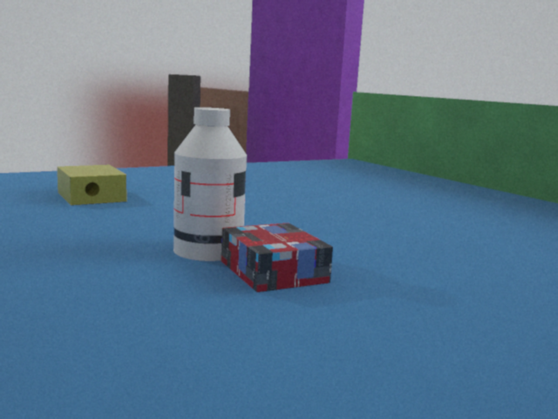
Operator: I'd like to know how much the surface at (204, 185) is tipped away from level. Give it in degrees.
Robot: About 90°.
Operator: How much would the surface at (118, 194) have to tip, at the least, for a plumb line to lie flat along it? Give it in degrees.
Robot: About 0°.
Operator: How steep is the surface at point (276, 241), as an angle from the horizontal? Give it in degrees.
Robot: About 0°.
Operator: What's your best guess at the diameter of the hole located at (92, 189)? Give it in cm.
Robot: About 1.7 centimeters.
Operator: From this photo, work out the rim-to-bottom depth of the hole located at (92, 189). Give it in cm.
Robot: About 3.1 centimeters.
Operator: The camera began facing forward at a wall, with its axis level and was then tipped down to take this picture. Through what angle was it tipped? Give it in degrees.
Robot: About 13°.
